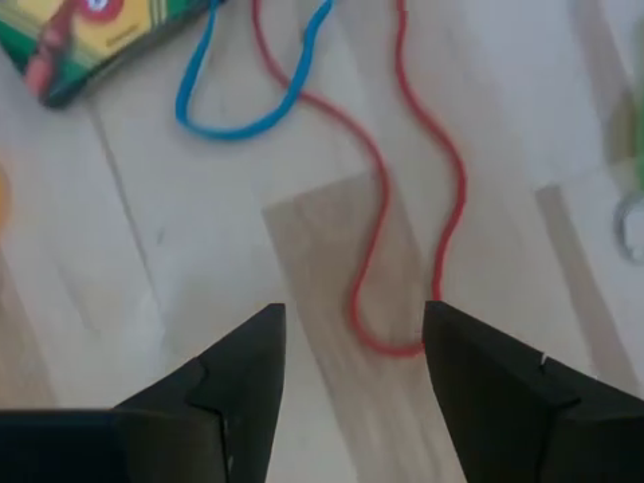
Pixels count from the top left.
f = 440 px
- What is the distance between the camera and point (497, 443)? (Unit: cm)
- 7.2 centimetres, roughly.
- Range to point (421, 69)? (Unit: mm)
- Roughly 149 millimetres.
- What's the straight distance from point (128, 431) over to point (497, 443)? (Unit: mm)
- Around 62 millimetres, point to point.
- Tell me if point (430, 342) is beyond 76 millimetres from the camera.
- Yes
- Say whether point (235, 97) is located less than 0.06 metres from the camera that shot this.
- No
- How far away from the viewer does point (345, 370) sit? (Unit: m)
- 0.148 metres or so.
